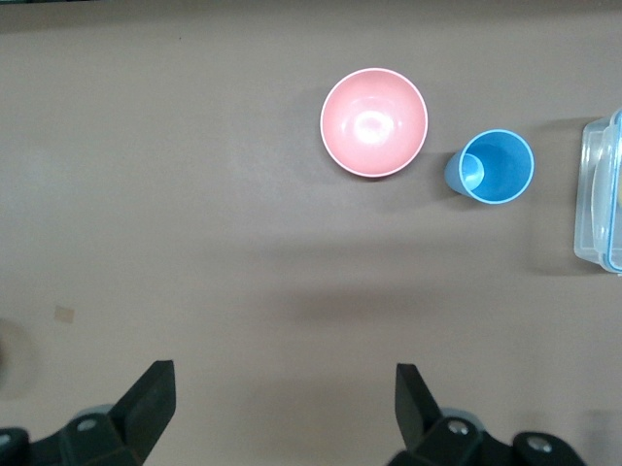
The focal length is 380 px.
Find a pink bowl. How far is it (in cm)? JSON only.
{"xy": [374, 112], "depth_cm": 50.4}
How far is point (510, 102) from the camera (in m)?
0.506
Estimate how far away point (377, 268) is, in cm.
54.1
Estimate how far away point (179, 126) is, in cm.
53.7
